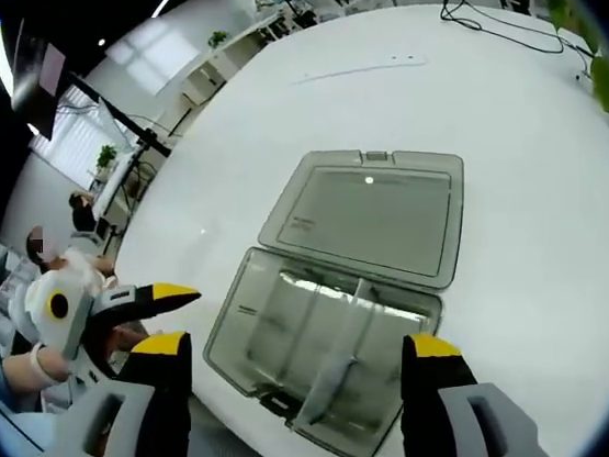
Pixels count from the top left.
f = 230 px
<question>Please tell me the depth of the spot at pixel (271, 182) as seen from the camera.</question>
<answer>Approximately 304 mm.</answer>
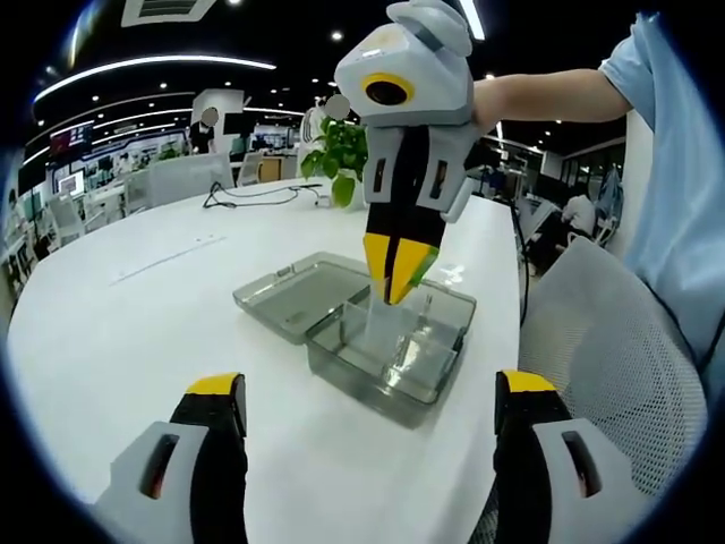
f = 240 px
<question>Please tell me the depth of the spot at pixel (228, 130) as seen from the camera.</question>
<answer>Approximately 2708 mm.</answer>
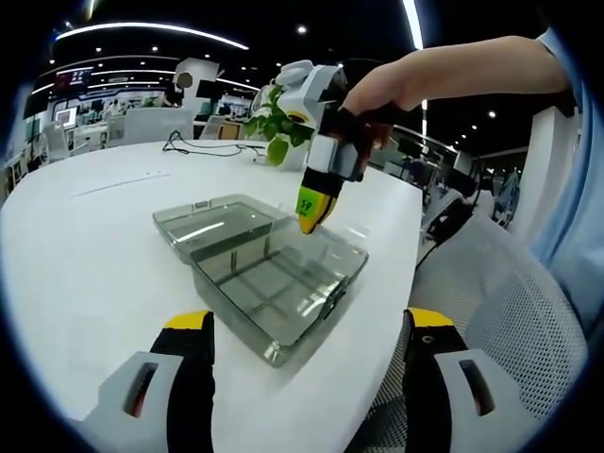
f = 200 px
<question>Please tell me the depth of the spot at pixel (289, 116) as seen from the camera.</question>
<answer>Approximately 215 mm.</answer>
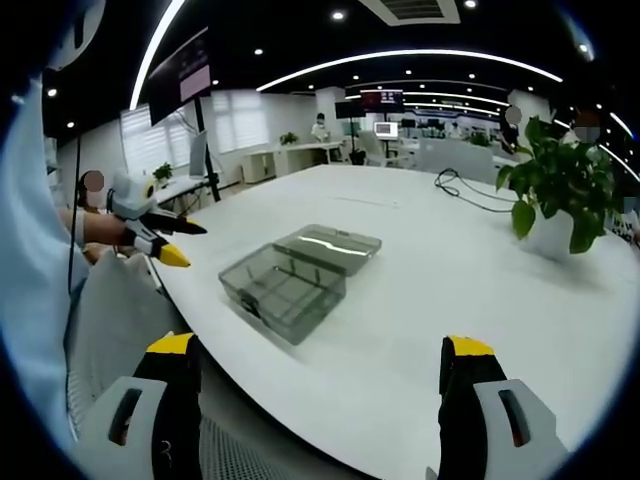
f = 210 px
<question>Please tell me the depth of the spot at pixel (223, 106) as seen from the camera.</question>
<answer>Approximately 3947 mm.</answer>
